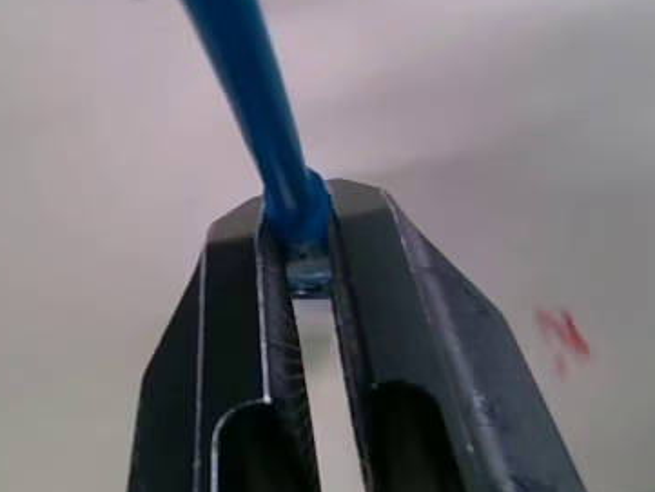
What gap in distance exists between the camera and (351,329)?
7.0cm

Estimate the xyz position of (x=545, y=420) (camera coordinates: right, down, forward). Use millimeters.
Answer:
(19, 15, 68)

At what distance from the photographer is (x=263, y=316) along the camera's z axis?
0.238 ft

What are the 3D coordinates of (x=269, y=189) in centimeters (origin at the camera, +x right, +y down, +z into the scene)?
(-0.7, -0.6, 8.0)

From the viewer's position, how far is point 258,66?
0.210 ft

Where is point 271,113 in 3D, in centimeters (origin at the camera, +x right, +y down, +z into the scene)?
(-0.6, -1.3, 6.9)

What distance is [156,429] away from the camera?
0.066 meters

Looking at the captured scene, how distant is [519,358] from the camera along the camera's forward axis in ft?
0.235

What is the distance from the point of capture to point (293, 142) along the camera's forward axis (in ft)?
0.243

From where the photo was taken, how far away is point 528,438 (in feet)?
0.215

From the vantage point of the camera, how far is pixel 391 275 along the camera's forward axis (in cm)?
7.4

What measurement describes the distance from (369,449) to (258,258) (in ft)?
0.077

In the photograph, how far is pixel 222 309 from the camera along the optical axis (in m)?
0.074

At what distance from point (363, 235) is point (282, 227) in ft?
0.038
